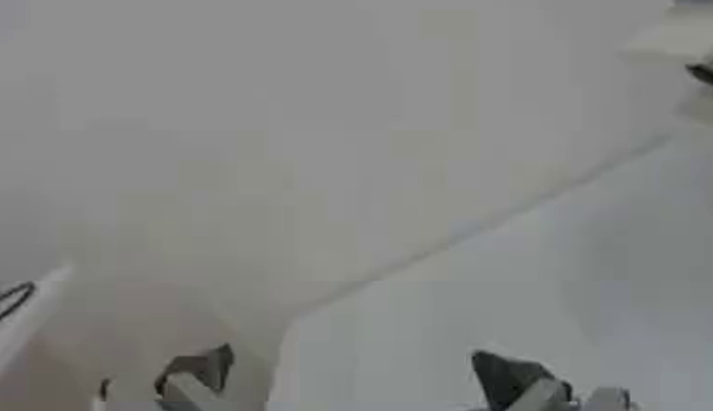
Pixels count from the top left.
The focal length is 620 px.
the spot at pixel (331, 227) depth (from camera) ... 28 inches.
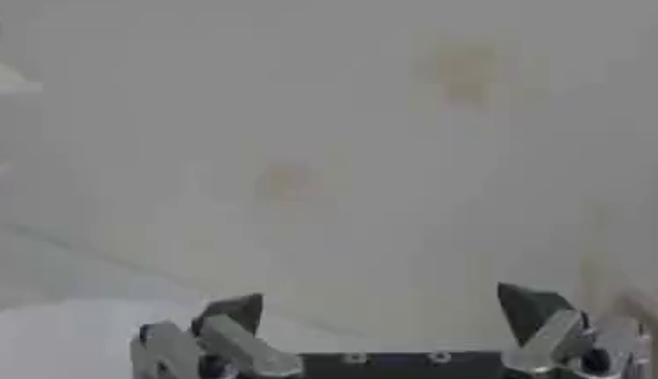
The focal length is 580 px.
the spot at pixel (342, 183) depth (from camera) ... 25 inches.
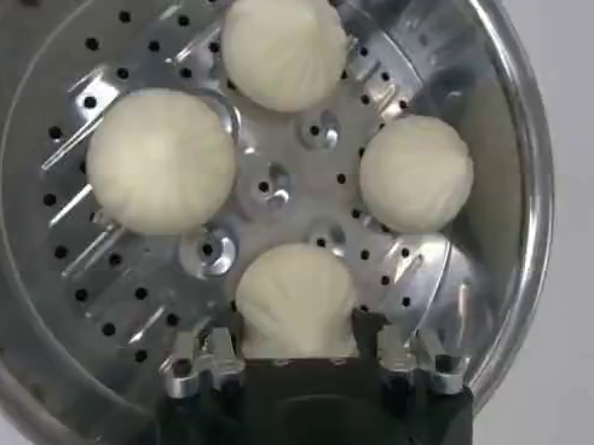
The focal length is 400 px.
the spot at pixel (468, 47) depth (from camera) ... 9 inches.
